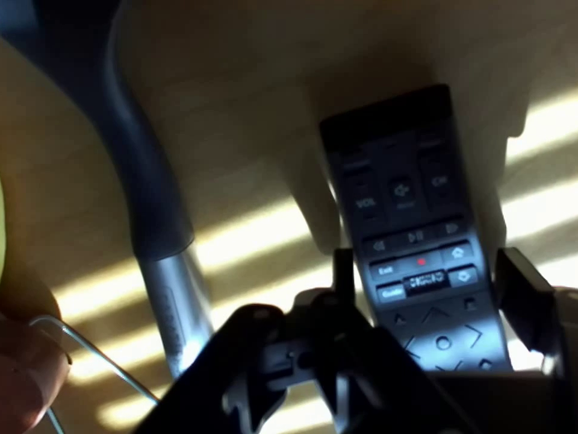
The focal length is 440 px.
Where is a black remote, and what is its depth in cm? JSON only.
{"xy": [390, 140], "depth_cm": 14.0}
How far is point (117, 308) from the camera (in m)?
0.192
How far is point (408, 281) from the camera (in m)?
0.152
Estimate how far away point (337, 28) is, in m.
0.144
